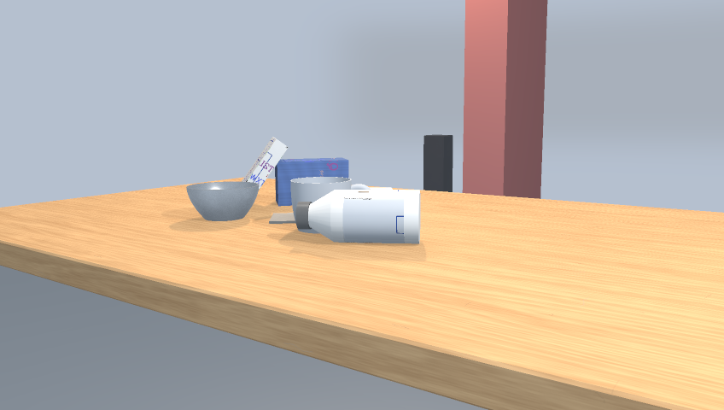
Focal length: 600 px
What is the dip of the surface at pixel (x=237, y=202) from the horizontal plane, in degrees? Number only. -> 67
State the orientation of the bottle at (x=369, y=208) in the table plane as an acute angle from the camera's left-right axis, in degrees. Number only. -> 7
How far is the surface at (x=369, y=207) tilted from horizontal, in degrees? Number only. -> 61
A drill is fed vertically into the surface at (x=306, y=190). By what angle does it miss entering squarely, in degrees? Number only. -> 89
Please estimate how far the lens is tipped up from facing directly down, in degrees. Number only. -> 81
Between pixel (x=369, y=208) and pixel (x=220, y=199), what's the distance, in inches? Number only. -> 9
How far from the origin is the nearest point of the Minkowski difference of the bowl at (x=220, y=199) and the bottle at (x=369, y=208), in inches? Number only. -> 5
